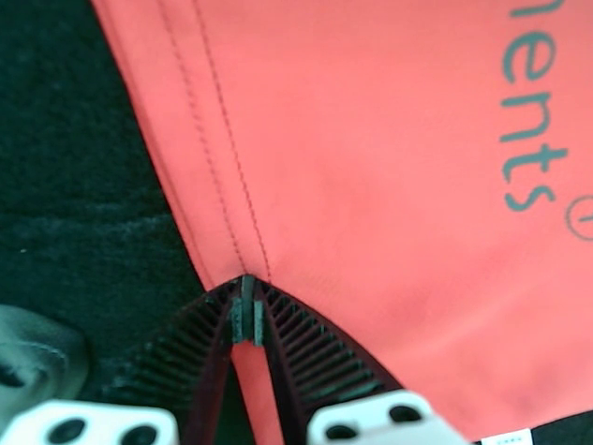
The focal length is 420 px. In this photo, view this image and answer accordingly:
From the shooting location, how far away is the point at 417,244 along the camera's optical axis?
129mm

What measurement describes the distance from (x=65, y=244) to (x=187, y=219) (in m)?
0.03

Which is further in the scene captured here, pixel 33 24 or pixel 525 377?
pixel 525 377

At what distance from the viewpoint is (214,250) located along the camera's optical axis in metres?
0.12

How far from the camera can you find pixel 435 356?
0.14 m

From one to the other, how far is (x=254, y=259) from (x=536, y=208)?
0.284 feet

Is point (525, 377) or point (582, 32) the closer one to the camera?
point (582, 32)

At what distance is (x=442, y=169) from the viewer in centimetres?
12.2

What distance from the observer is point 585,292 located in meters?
0.14

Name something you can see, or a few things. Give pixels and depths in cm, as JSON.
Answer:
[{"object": "red shirt", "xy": [373, 177], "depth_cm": 11.8}]

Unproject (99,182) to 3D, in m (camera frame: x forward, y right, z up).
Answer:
(0.108, -0.050, 0.010)

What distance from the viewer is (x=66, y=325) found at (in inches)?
4.80

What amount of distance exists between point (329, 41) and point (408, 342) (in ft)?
0.31

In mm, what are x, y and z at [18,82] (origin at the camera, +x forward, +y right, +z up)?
(99, -66, 33)

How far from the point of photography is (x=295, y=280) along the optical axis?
4.99 inches

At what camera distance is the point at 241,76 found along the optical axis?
10.3cm

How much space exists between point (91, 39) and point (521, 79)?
0.357ft
